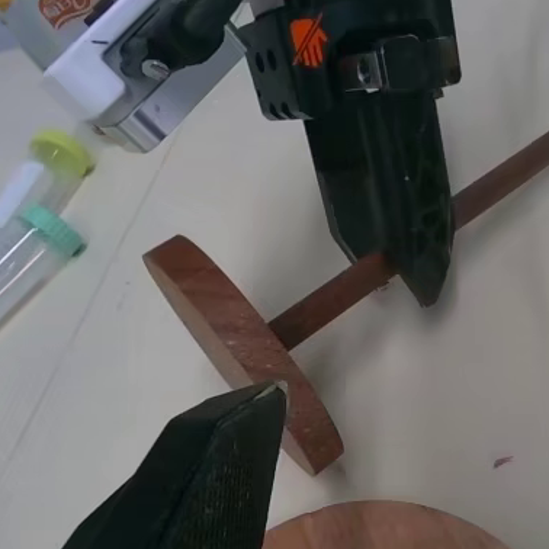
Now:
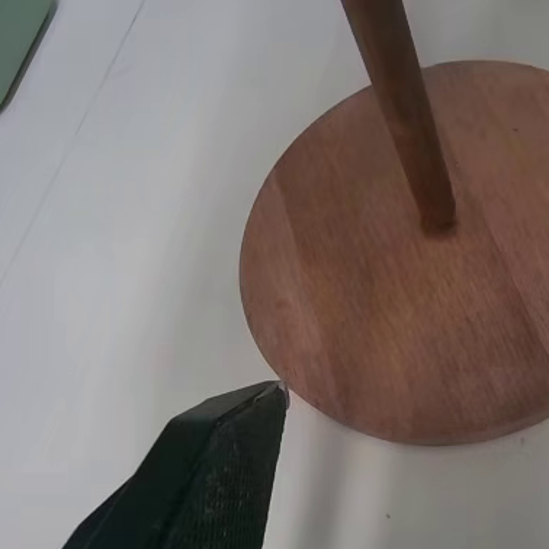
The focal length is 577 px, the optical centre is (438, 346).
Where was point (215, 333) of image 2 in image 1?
out of view
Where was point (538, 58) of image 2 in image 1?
[442, 470]
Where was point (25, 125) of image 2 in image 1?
out of view
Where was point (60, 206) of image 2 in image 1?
out of view
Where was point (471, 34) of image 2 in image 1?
[368, 440]
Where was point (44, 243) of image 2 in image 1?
out of view
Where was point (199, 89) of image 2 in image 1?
hidden
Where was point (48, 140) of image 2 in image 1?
out of view
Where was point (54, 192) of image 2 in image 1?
out of view
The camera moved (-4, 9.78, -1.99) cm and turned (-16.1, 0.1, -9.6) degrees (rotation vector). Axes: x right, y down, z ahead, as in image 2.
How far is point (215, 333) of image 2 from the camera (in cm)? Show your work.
In image 1: out of view, so can't triangulate
Depth ≈ 20.5 cm
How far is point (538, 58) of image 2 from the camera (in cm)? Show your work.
In image 1: (442, 470)
Lens distortion: small
With the camera's turn undone = (442, 470) rotated by (16.1, -0.1, 9.6) degrees = (434, 306)
Disparity in y = 306 − 58 = 248 px
Pixels from centre = 306 − 346 = -40 px
Depth = (focal length × move down − pixels from centre × move ahead) ÷ disparity = (577 × 9.78 − (-40) × (-1.99)) ÷ 248 = (5643.06 − 79.6) ÷ 248 = 5563.46 ÷ 248 = 22.4 cm
